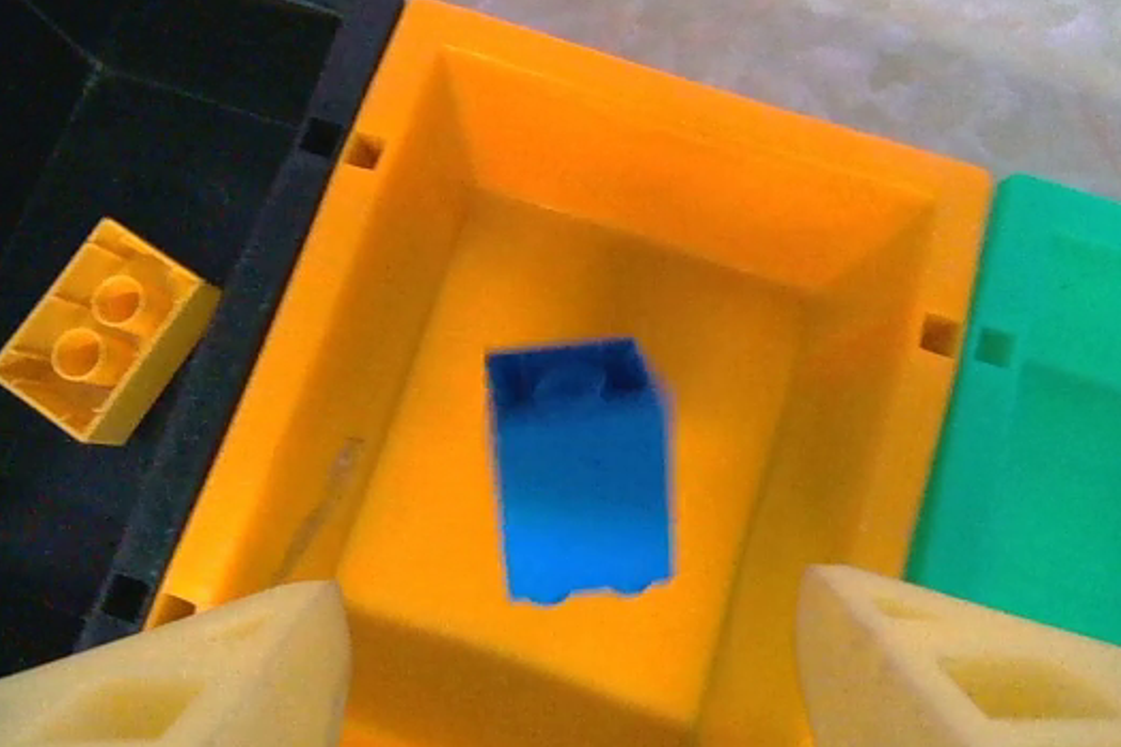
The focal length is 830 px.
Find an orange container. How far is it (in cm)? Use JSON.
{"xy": [537, 188], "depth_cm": 21.9}
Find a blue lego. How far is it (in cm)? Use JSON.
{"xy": [579, 408], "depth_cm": 15.4}
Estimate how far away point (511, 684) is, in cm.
20.8
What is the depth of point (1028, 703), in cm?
7.1
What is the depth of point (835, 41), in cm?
24.9
